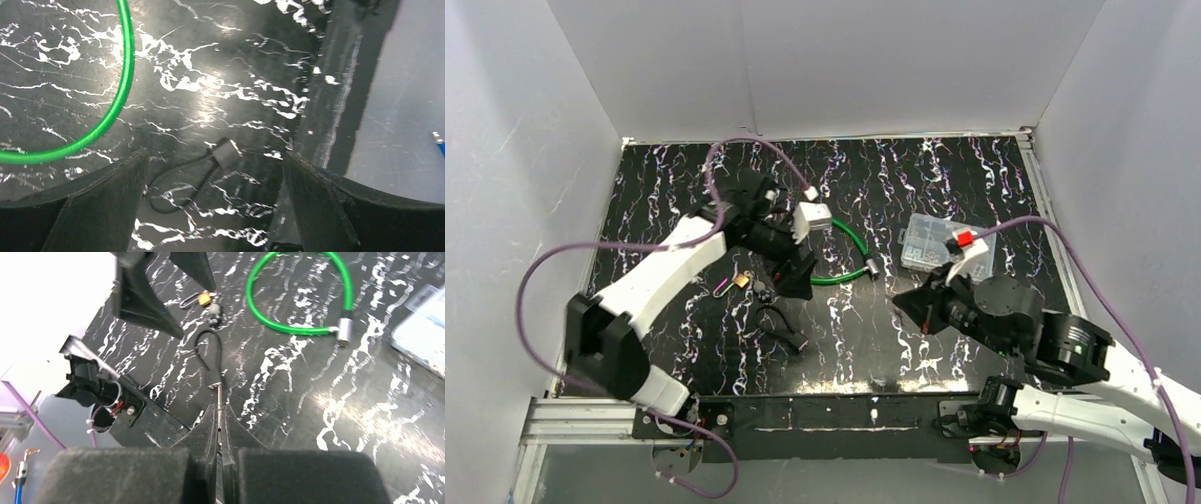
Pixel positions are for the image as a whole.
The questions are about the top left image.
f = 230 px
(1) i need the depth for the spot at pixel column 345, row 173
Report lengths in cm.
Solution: 39.4 cm, roughly.
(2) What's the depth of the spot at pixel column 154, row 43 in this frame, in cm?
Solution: Looks like 27.6 cm.
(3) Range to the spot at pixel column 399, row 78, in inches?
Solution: I'd say 16.0 in.
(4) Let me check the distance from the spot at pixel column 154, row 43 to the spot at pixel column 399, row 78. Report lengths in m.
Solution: My estimate is 0.429 m.
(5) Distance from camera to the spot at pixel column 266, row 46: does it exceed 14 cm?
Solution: Yes.
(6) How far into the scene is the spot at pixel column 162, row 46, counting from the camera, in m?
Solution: It's 0.279 m away.
